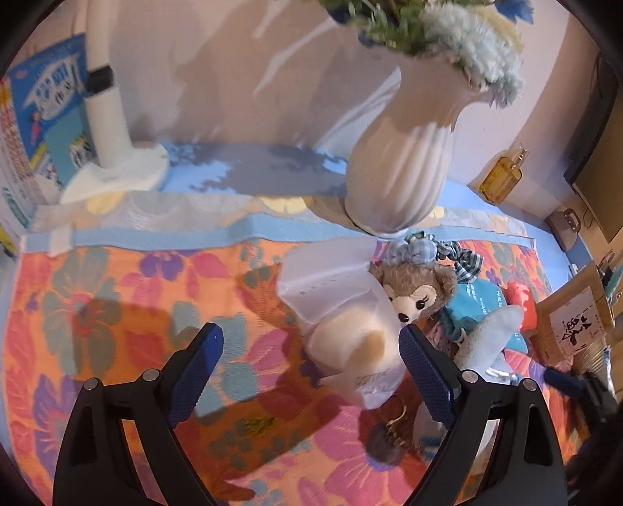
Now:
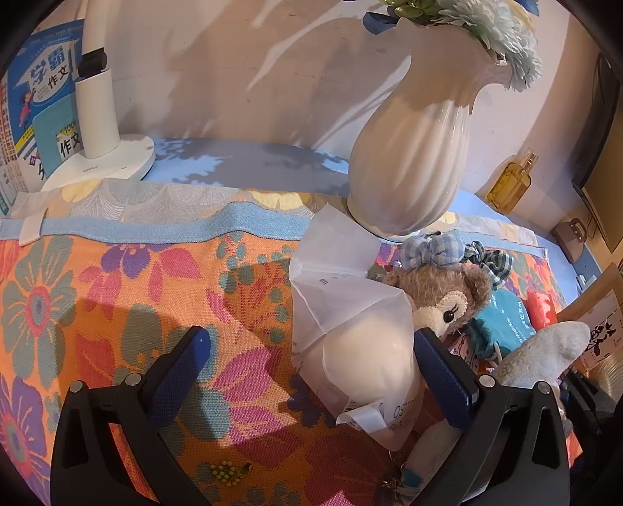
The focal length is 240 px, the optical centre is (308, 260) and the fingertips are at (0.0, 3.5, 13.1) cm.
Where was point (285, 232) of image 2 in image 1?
[293, 235]
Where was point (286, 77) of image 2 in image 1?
[288, 84]
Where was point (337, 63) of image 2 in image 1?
[335, 70]
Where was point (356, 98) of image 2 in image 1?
[353, 102]
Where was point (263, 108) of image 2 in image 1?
[267, 113]
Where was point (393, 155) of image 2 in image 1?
[382, 169]
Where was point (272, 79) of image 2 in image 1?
[274, 87]
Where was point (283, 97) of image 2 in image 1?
[285, 103]
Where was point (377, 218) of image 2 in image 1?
[370, 219]
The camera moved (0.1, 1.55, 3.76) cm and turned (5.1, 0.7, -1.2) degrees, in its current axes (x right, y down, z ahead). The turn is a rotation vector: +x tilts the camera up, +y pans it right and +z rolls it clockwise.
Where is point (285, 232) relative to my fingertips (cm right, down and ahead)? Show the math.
In image 1: (293, 235)
Lens distortion: small
Corrected for the turn = (293, 235) rotated by (-5.1, -0.7, 1.2) degrees = (290, 256)
Shift in y = 256 - 232 = 24 px
Pixels from centre = 256 - 260 = -4 px
Depth = (focal length × move down - pixels from centre × move ahead) / shift = (240 × 1.55 - (-4) × 3.76) / 24 = (372 - (-15.04)) / 24 = 387.04 / 24 = 16.1 cm
Right of the camera = (x - centre x) × depth / focal length = (285 - 308) × 16.1 / 240 = -1.5 cm
Down from the camera = (y - centre y) × depth / focal length = (232 - 260) × 16.1 / 240 = -1.9 cm
Offset = (right, down, depth) - fingertips = (-1.5, -1.9, 16.1) - (0.0, 3.5, 13.1) = (-1.5, -5.4, 3.0) cm
Between the fingers? no
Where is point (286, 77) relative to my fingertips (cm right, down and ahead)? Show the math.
In image 1: (288, 84)
Lens distortion: too large to triangulate
Estimated depth ≈ 20.8 cm
Right of the camera ≈ -2.5 cm
Down from the camera ≈ -20.4 cm
Offset = (right, down, depth) - fingertips = (-2.5, -20.4, 20.8) - (0.0, 3.5, 13.1) = (-2.5, -23.9, 7.7) cm
Between the fingers? no
